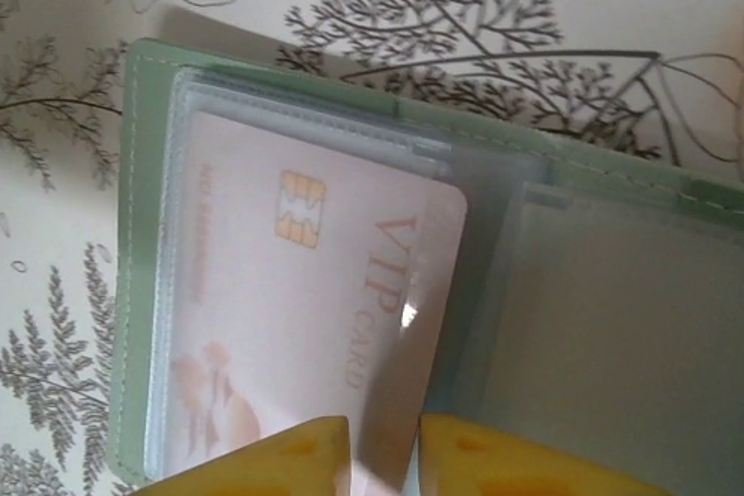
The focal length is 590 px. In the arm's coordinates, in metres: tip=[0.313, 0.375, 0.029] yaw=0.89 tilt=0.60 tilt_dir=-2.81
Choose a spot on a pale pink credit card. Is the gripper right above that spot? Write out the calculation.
Pale pink credit card: at (299, 293)
Going straight down, the gripper lands at: (411, 416)
Gap right in the picture ≈ -0.022 m
Gap up in the picture ≈ 0.019 m
Picture right, in the arm's axes = (cos(yaw), sin(yaw)) = (cos(0.89), sin(0.89)) = (0.629, 0.777)
Picture up, in the arm's axes = (-sin(yaw), cos(yaw)) = (-0.777, 0.629)
Move = gap right * picture right + gap up * picture up = -0.022 * (0.629, 0.777) + 0.019 * (-0.777, 0.629) = (-0.029, -0.005) m
Target = tip + move = (0.313, 0.375) + (-0.029, -0.005) = (0.284, 0.370) m
Length of the move = sqrt((-0.029)^2 + (-0.005)^2) = 0.029 m
Lined up (within 0.02 m)? 0.029 >= 0.02, so no
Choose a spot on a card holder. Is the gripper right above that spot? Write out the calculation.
Card holder: at (734, 235)
Going straight down, the gripper lands at: (411, 416)
Gap right in the picture ≈ 0.046 m
Gap up in the picture ≈ 0.035 m
Picture right, in the arm's axes = (cos(yaw), sin(yaw)) = (cos(0.89), sin(0.89)) = (0.629, 0.777)
Picture up, in the arm's axes = (-sin(yaw), cos(yaw)) = (-0.777, 0.629)
Move = gap right * picture right + gap up * picture up = 0.046 * (0.629, 0.777) + 0.035 * (-0.777, 0.629) = (0.002, 0.058) m
Target = tip + move = (0.313, 0.375) + (0.002, 0.058) = (0.315, 0.433) m
Length of the move = sqrt(0.002^2 + 0.058^2) = 0.058 m
Lined up (within 0.02 m)? 0.058 >= 0.02, so no
